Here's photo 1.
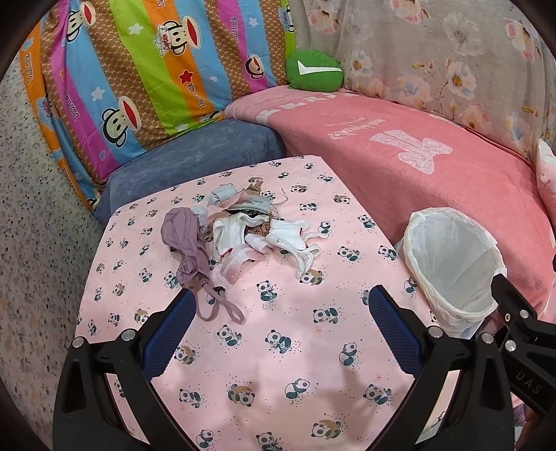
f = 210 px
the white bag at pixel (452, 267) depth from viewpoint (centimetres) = 40
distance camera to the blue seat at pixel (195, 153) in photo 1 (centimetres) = 73
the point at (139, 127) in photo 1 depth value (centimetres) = 71
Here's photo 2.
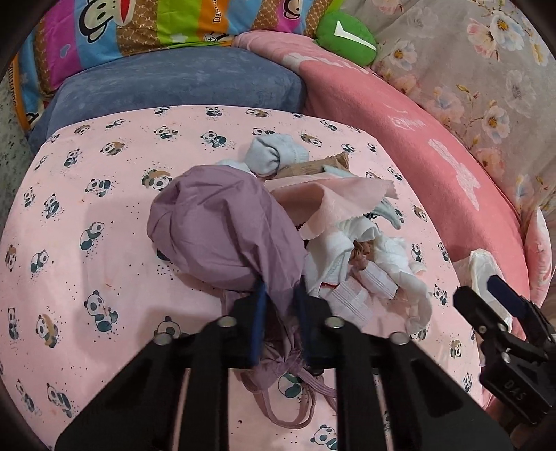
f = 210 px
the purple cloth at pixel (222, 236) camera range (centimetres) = 10
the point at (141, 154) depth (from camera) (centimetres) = 20
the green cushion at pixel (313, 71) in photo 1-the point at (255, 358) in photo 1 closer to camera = point at (255, 358) in photo 1
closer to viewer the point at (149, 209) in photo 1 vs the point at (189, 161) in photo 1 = point at (149, 209) in photo 1
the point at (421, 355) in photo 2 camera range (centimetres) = 5
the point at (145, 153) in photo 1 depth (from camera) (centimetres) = 81
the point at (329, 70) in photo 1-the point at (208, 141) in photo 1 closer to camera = point at (208, 141) in photo 1
